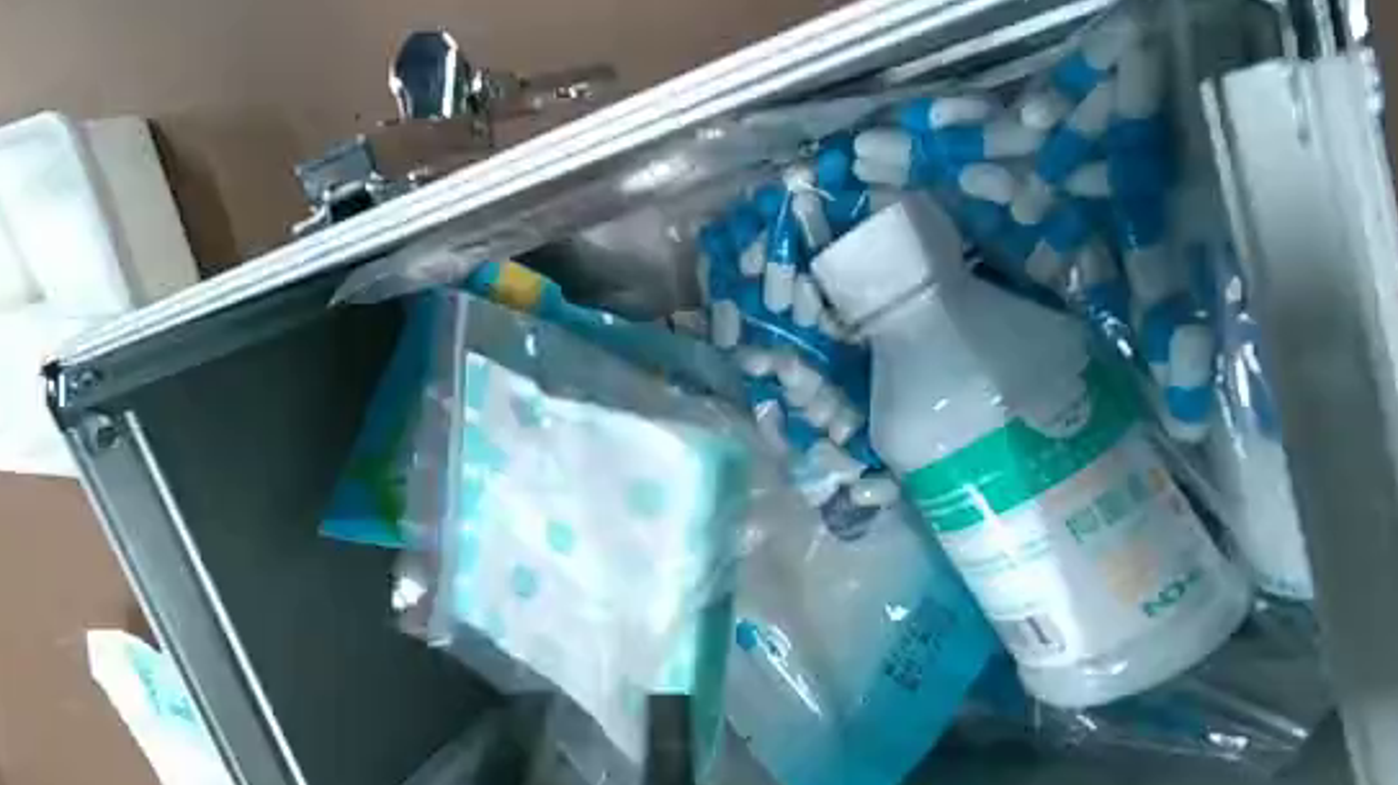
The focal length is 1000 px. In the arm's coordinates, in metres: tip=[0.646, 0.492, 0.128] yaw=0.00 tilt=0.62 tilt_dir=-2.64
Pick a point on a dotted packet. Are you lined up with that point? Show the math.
Dotted packet: pixel (565, 544)
Spot straight below the gripper: (730, 604)
Gap right in the picture ≈ -0.033 m
Gap up in the picture ≈ 0.007 m
Picture right, in the arm's axes = (cos(yaw), sin(yaw)) = (cos(0.00), sin(0.00)) = (1.000, 0.000)
Picture up, in the arm's axes = (-sin(yaw), cos(yaw)) = (0.000, 1.000)
Move = gap right × picture right + gap up × picture up = -0.033 × (1.000, 0.000) + 0.007 × (0.000, 1.000) = (-0.033, 0.007) m
Goal = tip + move = (0.646, 0.492) + (-0.033, 0.007) = (0.613, 0.499) m
Distance to move = √((-0.033)² + 0.007²) = 0.034 m
Lined up (within 0.02 m)? 0.034 ≥ 0.02, so no
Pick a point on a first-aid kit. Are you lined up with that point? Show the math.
First-aid kit: pixel (220, 544)
Spot straight below the gripper: (730, 604)
Gap right in the picture ≈ -0.132 m
Gap up in the picture ≈ -0.019 m (measured parallel to the ground, though from here the point appears above the landing spot)
Picture right, in the arm's axes = (cos(yaw), sin(yaw)) = (cos(0.00), sin(0.00)) = (1.000, 0.000)
Picture up, in the arm's axes = (-sin(yaw), cos(yaw)) = (0.000, 1.000)
Move = gap right × picture right + gap up × picture up = -0.132 × (1.000, 0.000) + (-0.019) × (0.000, 1.000) = (-0.132, -0.019) m
Goal = tip + move = (0.646, 0.492) + (-0.132, -0.019) = (0.514, 0.473) m
Distance to move = √((-0.132)² + (-0.019)²) = 0.133 m
Lined up (within 0.02 m)? 0.133 ≥ 0.02, so no
